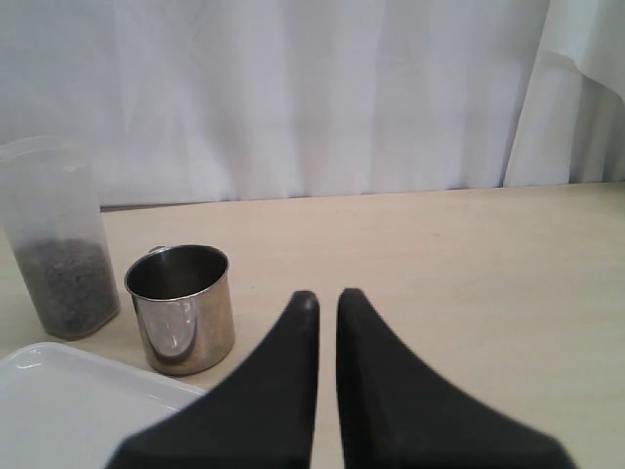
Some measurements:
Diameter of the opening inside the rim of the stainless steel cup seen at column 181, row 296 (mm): 74
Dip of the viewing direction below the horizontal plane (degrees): 28
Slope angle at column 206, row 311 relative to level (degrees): 84
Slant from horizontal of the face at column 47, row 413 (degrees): 1
